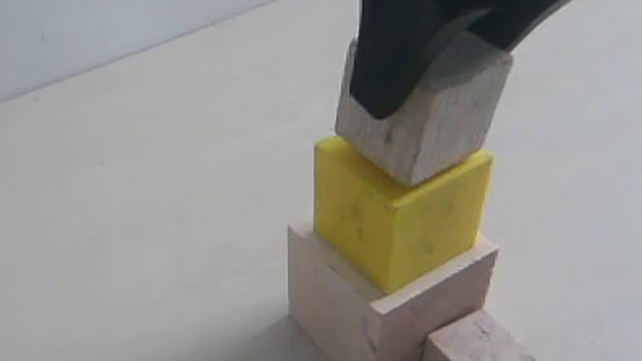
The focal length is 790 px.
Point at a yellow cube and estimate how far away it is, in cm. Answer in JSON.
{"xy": [397, 230], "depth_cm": 36.2}
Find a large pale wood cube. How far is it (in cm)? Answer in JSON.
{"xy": [372, 334], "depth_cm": 40.4}
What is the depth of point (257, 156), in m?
0.603
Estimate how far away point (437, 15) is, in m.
0.283
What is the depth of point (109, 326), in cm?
49.8
